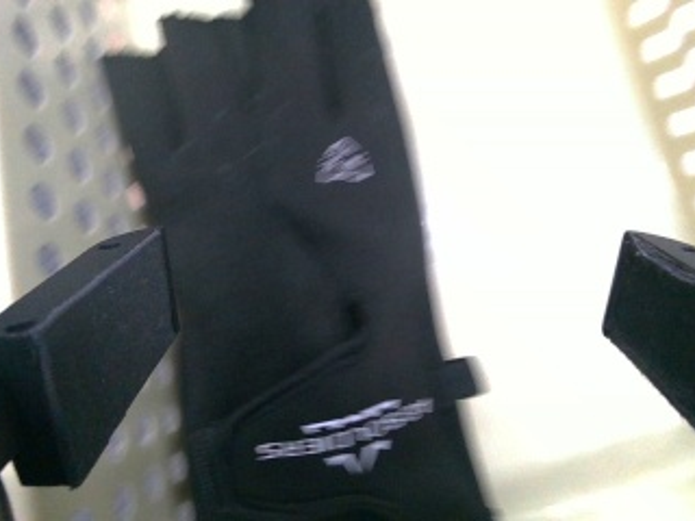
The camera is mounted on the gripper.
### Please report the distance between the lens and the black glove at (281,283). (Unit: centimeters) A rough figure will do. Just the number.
15

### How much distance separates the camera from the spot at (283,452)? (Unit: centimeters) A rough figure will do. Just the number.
15

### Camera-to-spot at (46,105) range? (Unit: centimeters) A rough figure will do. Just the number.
13

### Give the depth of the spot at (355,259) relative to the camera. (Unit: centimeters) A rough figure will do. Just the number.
16

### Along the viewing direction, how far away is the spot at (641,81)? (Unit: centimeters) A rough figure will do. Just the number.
18

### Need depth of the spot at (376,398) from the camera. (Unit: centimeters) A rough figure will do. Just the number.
15

